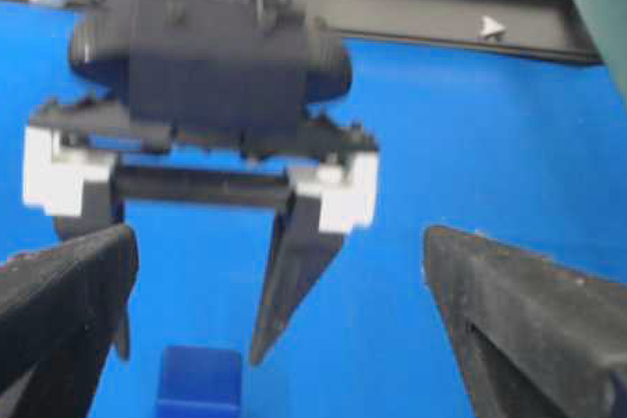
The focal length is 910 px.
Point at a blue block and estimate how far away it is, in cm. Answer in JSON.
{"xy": [199, 389], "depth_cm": 42.8}
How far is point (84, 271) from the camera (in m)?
0.125
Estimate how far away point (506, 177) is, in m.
0.664
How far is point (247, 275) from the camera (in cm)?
55.4
